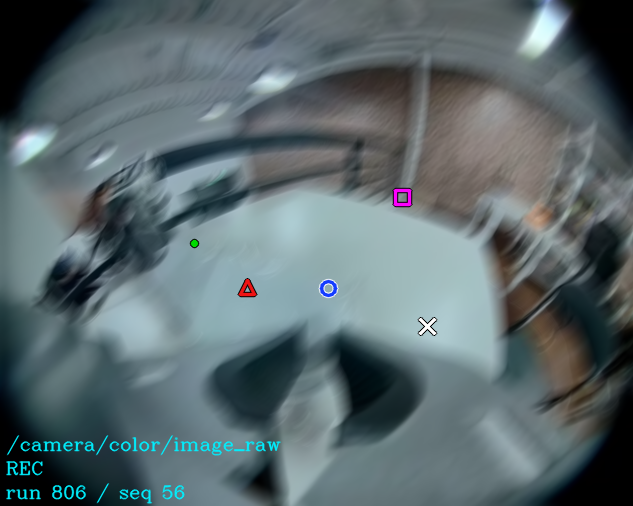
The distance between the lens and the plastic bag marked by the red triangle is 18 centimeters.
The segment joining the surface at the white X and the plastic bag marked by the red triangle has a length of 21 centimeters.
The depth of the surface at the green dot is 24 centimeters.
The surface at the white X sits 12 centimeters from the camera.
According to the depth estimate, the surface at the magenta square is 209 centimeters from the camera.
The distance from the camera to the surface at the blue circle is 17 centimeters.
